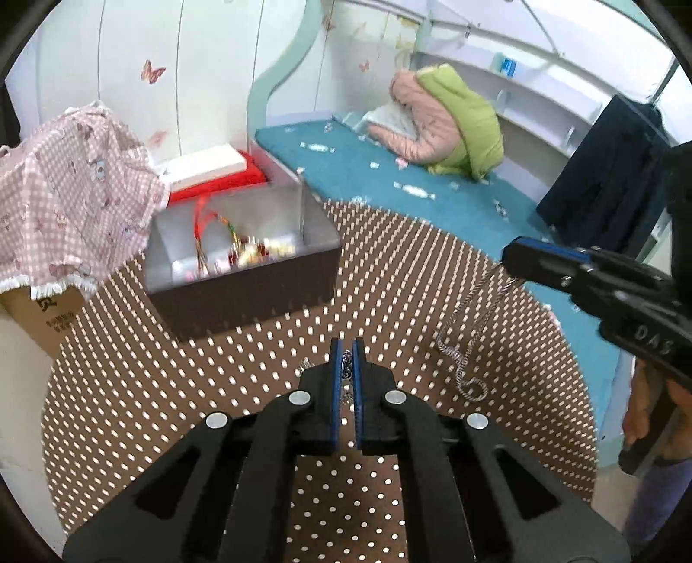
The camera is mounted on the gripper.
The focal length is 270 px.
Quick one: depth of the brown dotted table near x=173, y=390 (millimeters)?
152
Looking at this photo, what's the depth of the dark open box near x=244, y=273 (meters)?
0.158
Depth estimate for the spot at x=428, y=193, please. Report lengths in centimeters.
100.1
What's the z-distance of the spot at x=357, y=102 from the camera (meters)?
1.441
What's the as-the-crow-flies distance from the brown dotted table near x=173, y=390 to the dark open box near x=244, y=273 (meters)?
0.106
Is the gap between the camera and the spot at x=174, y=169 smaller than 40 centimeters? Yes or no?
no
